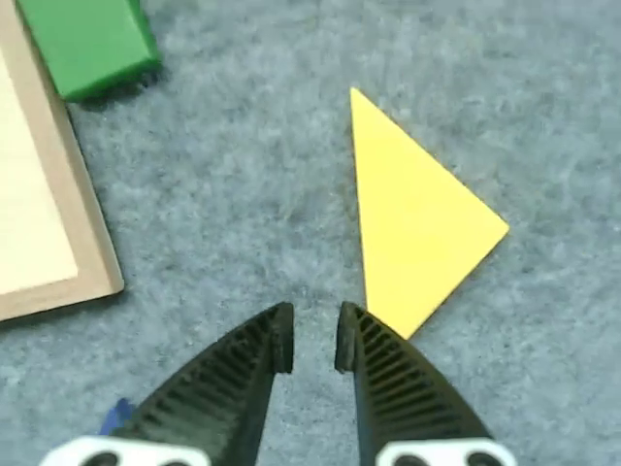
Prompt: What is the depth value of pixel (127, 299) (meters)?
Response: 0.17 metres.

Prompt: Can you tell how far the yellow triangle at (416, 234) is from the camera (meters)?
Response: 0.15 metres.

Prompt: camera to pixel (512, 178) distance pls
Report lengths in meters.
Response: 0.15 metres.

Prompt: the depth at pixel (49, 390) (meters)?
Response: 0.17 metres.

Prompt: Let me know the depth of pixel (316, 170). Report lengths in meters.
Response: 0.15 metres.

